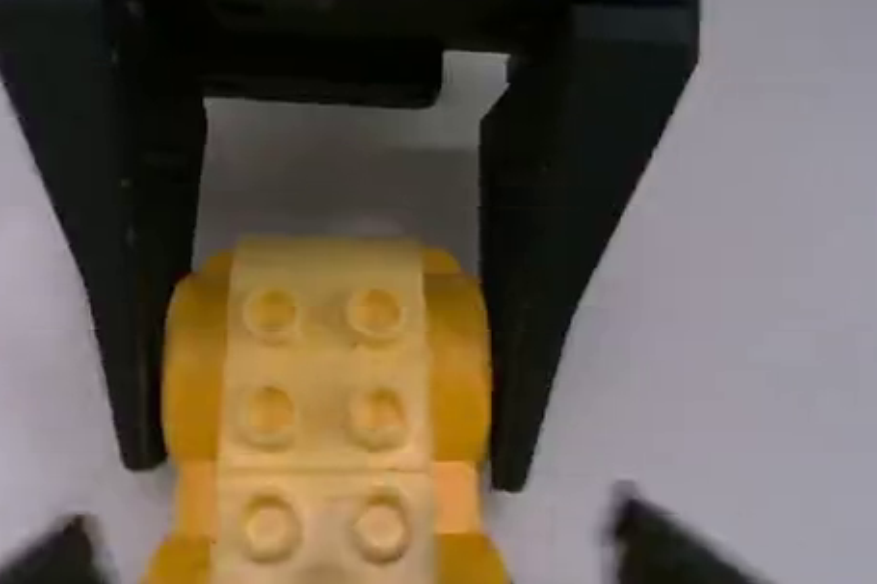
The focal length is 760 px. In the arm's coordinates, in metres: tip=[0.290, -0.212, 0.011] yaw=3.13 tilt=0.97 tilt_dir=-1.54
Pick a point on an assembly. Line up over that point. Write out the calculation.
Assembly: pixel (328, 471)
Where the gripper would land: (360, 556)
Offset right in the image ≈ -0.004 m
Offset up in the image ≈ 0.011 m
Image right, in the arm's axes = (cos(yaw), sin(yaw)) = (cos(3.13), sin(3.13)) = (-1.000, 0.012)
Image up, in the arm's axes = (-sin(yaw), cos(yaw)) = (-0.012, -1.000)
Move = offset right · image right + offset up · image up = -0.004 · (-1.000, 0.012) + 0.011 · (-0.012, -1.000) = (0.004, -0.011) m
Goal = tip + move = (0.290, -0.212) + (0.004, -0.011) = (0.294, -0.223) m
Length of the move = √(0.004² + (-0.011)²) = 0.012 m
Lined up before moving (within 0.02 m)? 0.012 < 0.02, so yes
